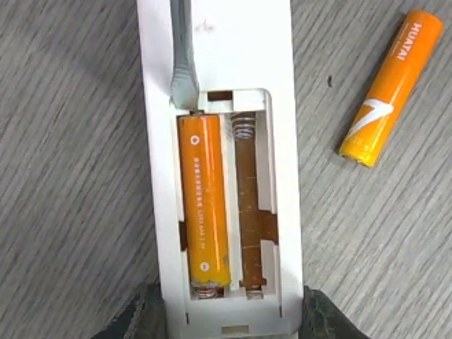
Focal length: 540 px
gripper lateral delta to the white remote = 4 mm to the right
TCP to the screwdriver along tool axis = 18 mm
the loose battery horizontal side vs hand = right
